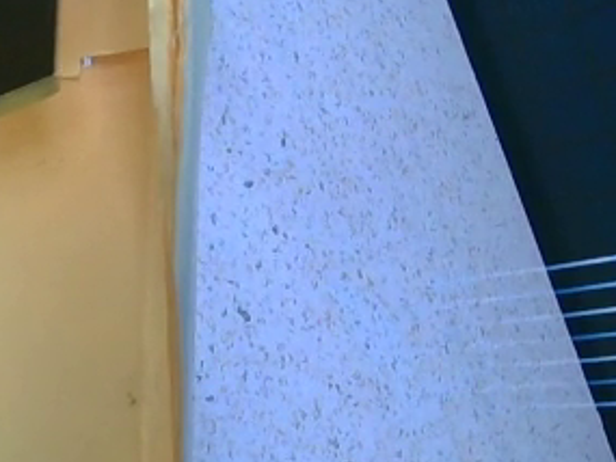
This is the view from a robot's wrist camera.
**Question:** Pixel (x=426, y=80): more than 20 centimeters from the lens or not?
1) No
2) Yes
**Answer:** 2) Yes

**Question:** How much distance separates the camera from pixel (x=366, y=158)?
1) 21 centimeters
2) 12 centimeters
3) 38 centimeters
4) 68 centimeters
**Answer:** 3) 38 centimeters

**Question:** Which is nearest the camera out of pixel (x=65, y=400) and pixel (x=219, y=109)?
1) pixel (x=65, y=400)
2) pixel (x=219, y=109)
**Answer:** 1) pixel (x=65, y=400)

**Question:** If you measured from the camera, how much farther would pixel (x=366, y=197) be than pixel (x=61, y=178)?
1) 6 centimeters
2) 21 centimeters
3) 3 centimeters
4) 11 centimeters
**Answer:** 2) 21 centimeters

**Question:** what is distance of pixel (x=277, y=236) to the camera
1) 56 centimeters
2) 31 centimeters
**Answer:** 2) 31 centimeters

